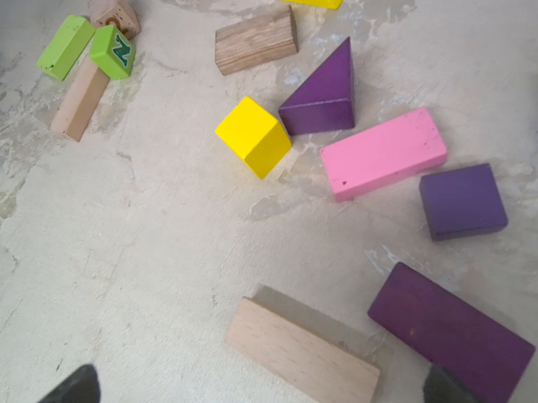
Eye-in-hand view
If the image were flipped left-to-right, on which side of the purple cube located at (462, 201) would the plain wooden bar located at (315, 365) be, right or left?
A: left
B: right
B: right
To spot the pink bar located at (390, 153) near the end of an edge-to-edge sweep of the photo, should the sweep begin at the left or right edge?
A: right
B: left
B: left
Before grasping, the arm should get the pink bar located at (390, 153) into the image centre. Should the camera yaw left or right?
A: right
B: left
A: right
Would 'it's to the right of the purple cube located at (462, 201)' be a correct hint for locating the purple triangle in this photo?
A: yes
B: no
B: no
